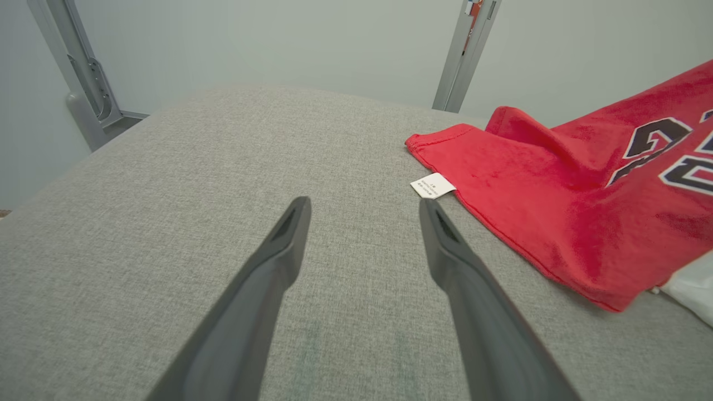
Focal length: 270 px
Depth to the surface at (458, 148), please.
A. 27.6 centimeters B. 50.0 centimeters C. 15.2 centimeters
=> A
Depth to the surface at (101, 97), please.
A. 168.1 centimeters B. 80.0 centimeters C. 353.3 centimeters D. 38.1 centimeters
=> B
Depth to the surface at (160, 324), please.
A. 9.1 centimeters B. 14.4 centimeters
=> B
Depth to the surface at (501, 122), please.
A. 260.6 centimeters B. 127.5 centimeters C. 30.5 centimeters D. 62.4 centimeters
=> C
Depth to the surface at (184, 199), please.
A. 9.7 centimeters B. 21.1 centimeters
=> B
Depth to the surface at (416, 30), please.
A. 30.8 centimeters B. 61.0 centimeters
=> B
